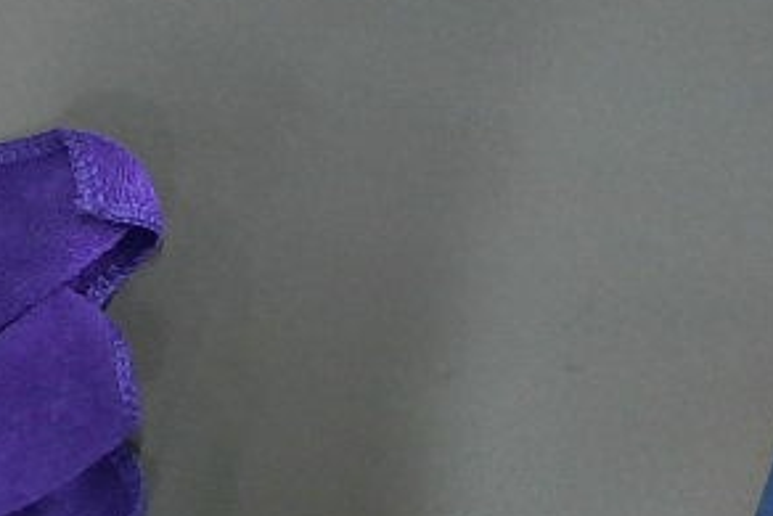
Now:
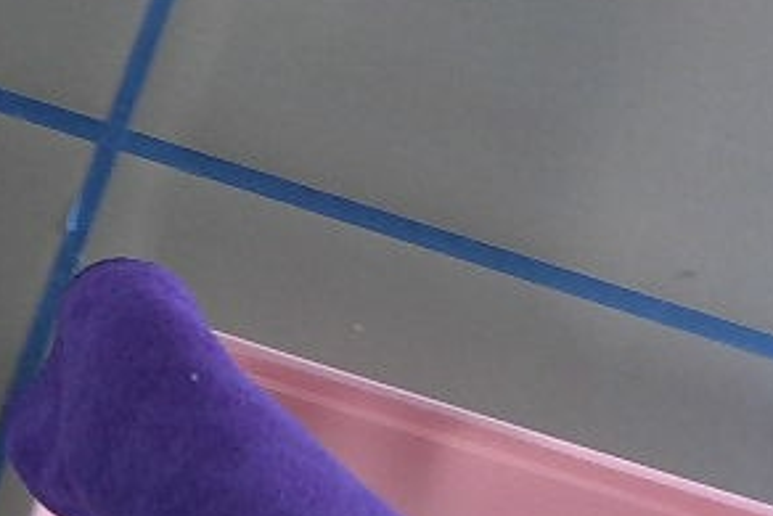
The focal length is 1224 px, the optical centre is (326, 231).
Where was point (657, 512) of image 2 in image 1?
out of view
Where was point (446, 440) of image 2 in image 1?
out of view
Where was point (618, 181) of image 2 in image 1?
out of view
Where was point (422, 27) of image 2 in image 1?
out of view
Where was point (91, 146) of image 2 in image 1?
out of view
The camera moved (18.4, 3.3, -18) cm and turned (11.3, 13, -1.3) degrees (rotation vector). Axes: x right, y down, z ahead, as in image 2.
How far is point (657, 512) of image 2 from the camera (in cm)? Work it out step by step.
Same point in image 1: out of view, so can't triangulate
Depth ≈ 51.9 cm
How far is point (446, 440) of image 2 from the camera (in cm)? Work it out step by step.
Same point in image 1: out of view, so can't triangulate
Depth ≈ 51.4 cm
